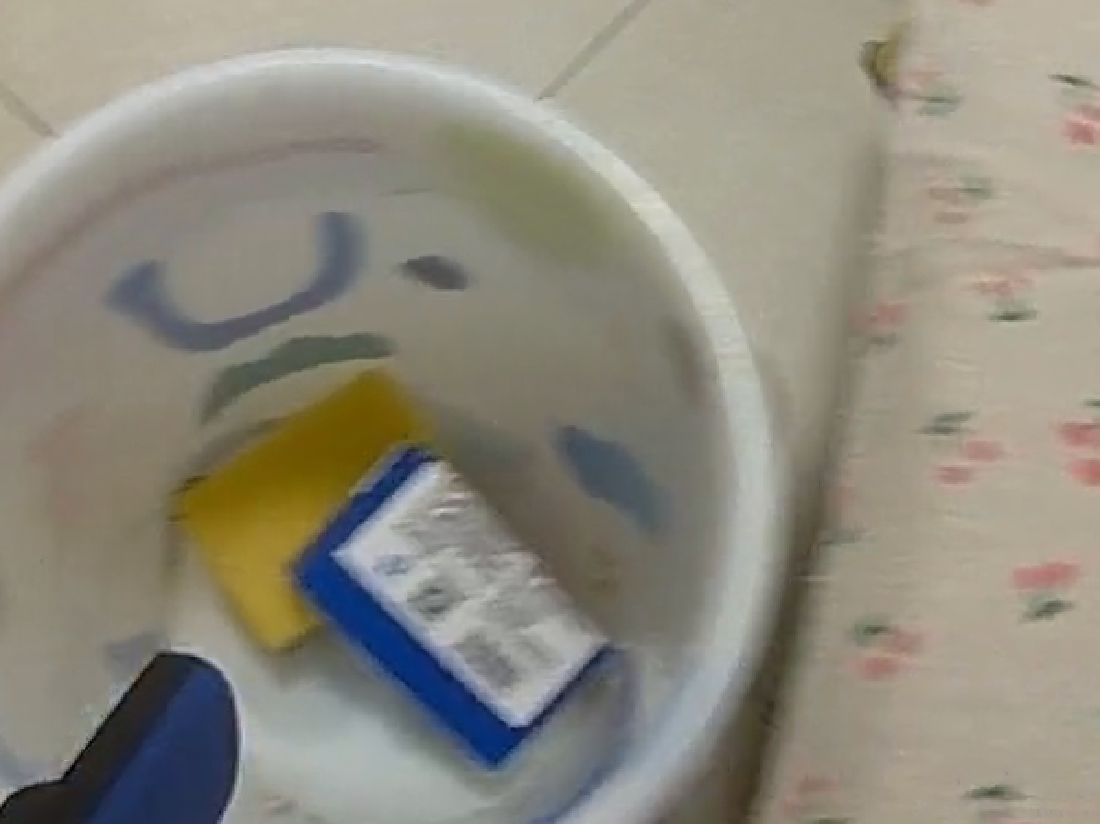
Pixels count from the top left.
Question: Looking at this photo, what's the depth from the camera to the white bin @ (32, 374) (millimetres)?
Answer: 237 millimetres

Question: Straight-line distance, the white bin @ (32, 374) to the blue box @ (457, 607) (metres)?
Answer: 0.142 metres

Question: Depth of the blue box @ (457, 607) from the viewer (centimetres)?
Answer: 32.4 centimetres

